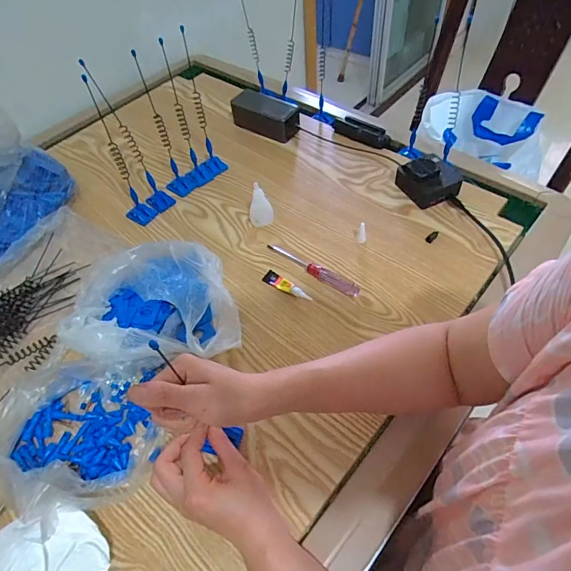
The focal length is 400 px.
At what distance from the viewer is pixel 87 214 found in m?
0.692

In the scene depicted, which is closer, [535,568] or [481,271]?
[535,568]

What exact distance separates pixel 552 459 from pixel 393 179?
0.523 metres

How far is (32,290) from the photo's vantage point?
23.17 inches

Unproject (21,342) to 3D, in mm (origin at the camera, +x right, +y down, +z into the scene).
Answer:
(-354, 76, 541)

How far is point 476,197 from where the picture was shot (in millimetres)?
644

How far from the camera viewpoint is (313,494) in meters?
0.413

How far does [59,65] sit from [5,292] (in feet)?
2.270

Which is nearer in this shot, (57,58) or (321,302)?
(321,302)

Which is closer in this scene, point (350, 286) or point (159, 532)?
point (159, 532)

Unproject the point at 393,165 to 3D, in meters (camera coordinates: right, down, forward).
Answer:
(0.186, -0.207, 0.693)

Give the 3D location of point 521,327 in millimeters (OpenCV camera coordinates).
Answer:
(174, 31, 297)

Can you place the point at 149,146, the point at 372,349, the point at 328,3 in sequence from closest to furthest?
1. the point at 372,349
2. the point at 149,146
3. the point at 328,3

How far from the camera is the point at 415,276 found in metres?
0.564

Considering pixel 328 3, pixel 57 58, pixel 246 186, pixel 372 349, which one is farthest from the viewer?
pixel 328 3

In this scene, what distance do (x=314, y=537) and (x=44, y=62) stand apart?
3.775 ft

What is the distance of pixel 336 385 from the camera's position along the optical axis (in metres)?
0.369

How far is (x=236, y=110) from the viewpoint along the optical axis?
780mm

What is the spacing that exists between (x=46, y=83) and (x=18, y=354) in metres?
0.813

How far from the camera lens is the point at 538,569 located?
23.0 cm

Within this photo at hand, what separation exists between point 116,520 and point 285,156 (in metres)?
0.613

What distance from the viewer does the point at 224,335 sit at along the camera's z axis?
0.507 m

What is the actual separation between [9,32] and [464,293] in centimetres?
109.8
